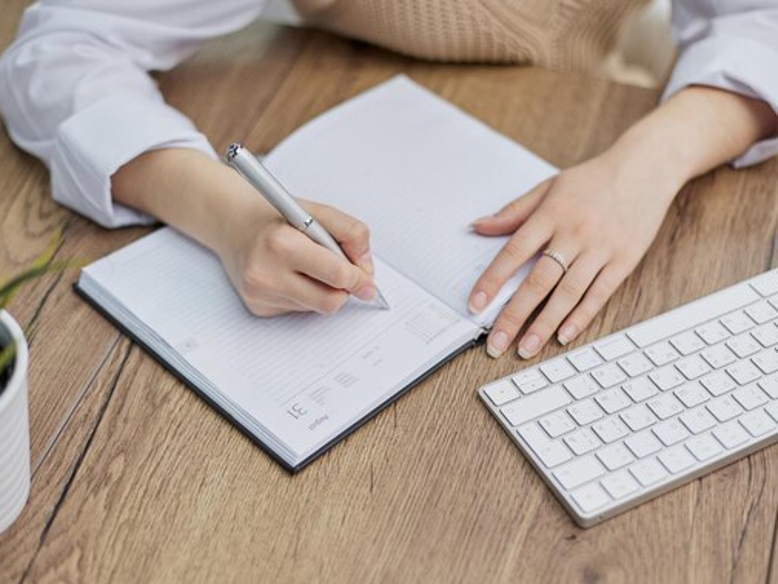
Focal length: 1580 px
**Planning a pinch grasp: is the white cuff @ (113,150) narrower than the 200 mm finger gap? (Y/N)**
Y.

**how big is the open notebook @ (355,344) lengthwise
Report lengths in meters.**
0.268 m, roughly.

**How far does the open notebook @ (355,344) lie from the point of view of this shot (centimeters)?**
The depth is 101.1 cm.

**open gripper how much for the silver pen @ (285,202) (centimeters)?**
Best guess: 1.2 cm.

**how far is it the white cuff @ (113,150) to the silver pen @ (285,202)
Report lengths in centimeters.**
The distance is about 18.1 cm.

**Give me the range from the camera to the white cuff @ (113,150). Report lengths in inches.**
It's about 43.2 in away.

